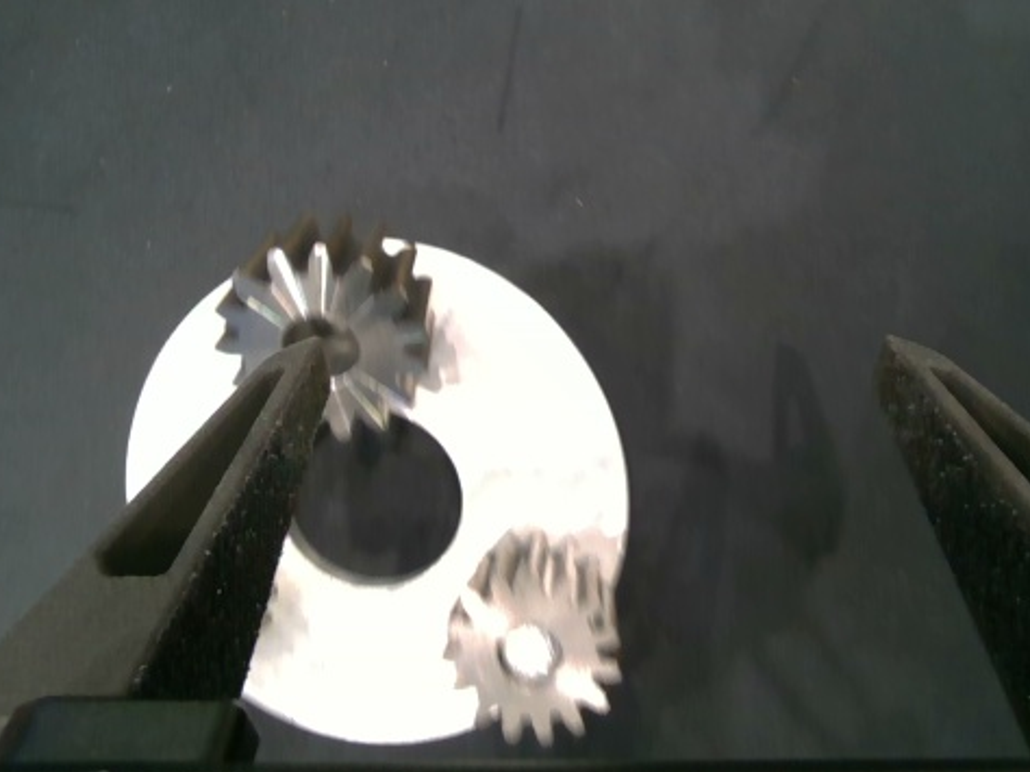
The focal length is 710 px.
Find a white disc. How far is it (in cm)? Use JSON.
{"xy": [348, 675], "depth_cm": 19.5}
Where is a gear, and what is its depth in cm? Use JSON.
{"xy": [331, 290], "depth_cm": 14.0}
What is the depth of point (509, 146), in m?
0.187
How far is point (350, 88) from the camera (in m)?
0.188
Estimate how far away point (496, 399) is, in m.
0.185
